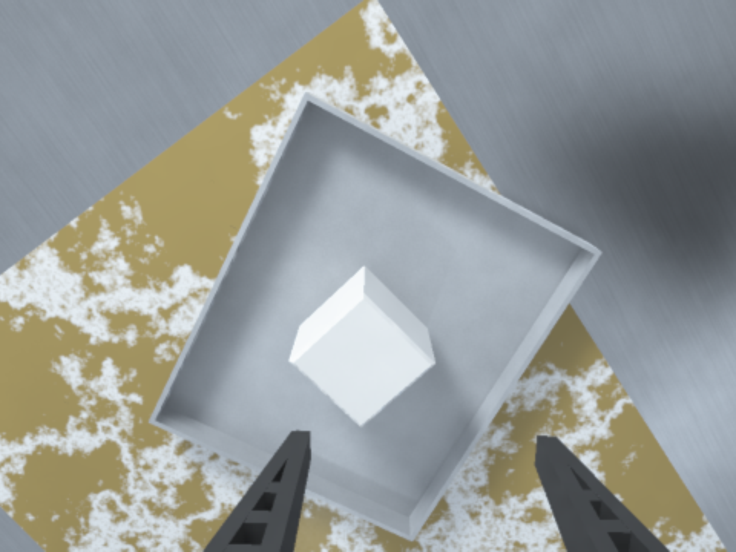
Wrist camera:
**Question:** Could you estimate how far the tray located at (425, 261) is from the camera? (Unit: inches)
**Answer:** 11.2 inches

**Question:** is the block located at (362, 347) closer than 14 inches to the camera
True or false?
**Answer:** true

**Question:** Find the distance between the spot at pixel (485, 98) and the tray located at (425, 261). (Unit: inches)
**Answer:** 3.0 inches

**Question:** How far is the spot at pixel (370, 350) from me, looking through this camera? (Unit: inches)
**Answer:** 9.9 inches

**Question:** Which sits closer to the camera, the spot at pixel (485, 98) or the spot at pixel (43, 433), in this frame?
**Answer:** the spot at pixel (485, 98)

